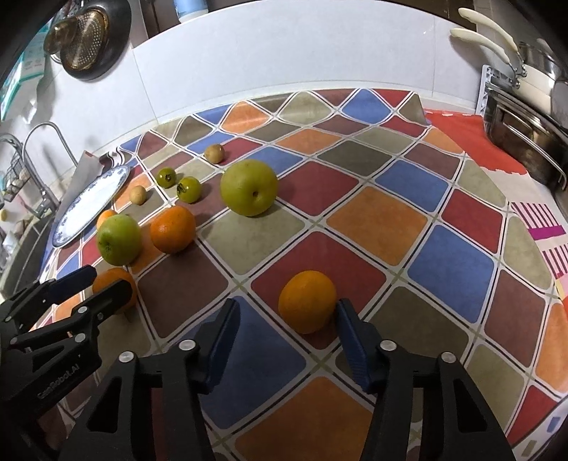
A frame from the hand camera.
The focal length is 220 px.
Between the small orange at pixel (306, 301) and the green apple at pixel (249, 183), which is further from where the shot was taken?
The green apple
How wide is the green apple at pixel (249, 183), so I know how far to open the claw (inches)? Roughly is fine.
2 inches
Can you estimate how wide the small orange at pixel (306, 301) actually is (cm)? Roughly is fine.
3 centimetres
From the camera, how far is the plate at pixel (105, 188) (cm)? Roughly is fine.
31 centimetres
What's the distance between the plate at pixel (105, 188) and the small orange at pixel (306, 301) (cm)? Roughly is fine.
44 centimetres
